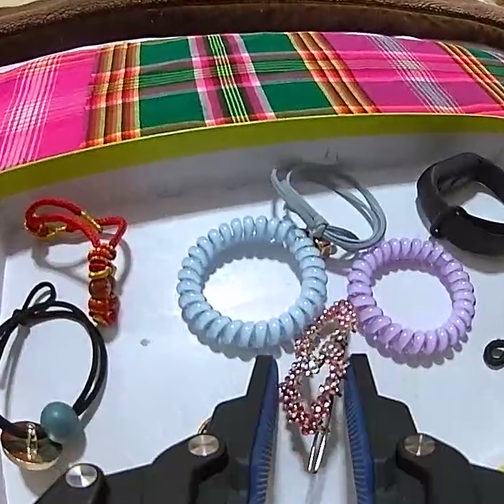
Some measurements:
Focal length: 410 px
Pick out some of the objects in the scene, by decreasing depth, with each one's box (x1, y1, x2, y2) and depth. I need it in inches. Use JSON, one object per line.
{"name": "light blue coil hair tie", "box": [270, 165, 387, 252], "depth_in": 6.1}
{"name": "purple coil hair tie", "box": [348, 238, 475, 356], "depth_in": 5.6}
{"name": "light blue coil hair tie", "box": [177, 215, 327, 350], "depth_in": 5.2}
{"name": "red braided bracelet", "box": [24, 198, 127, 326], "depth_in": 4.9}

